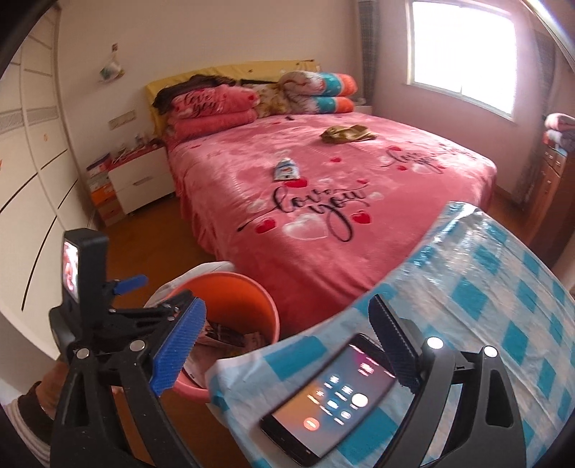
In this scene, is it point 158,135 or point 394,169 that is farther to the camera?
point 158,135

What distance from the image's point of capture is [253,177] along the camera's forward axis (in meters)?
0.752

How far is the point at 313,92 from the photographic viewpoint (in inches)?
63.48

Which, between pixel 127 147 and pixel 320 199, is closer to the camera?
pixel 320 199

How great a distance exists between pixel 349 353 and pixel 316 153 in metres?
0.875

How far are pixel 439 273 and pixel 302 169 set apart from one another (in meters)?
0.636

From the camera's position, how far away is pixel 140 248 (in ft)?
3.955

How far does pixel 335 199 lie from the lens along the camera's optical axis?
0.600m

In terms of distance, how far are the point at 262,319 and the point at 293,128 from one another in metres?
1.237

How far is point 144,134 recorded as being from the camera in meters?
1.513

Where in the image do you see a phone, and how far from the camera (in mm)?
(331, 400), 152 mm

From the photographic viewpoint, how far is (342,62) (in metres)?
2.193

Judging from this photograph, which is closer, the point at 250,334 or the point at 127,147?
the point at 250,334

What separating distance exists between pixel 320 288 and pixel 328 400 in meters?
0.228

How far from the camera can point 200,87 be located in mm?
1232

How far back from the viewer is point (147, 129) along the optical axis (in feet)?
4.952

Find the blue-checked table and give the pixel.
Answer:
(503, 306)

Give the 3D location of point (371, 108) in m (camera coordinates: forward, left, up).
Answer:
(2.363, -1.059, 1.676)

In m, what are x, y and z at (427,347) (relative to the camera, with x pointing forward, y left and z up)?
(0.068, -0.055, -0.044)
